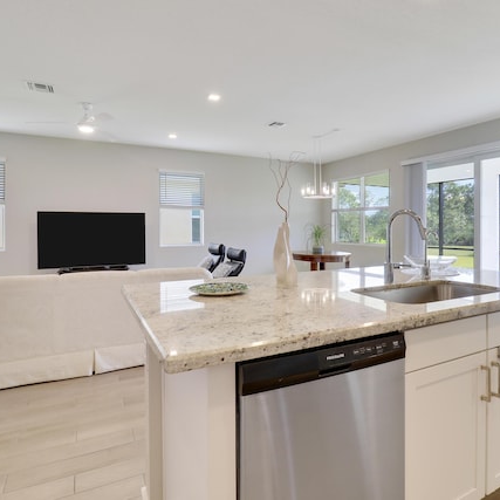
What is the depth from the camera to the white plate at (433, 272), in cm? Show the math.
Edges: (401, 273), (460, 272)
Real size across the view ≈ 33.7 cm
Size in the image = √((460 − 401)² + (273 − 272)²) = 59 px
Focal length ≈ 360 px
Distance from the camera = focal length × real size / size in the image = 360 × 33.7 / 59 = 205.6 cm
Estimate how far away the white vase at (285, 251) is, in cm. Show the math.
Edges: (280, 224), (292, 287)
Real size across the view ≈ 30.7 cm
Size in the image = √((292 − 280)² + (287 − 224)²) = 64 px
Distance from the camera = focal length × real size / size in the image = 360 × 30.7 / 64 = 172.7 cm
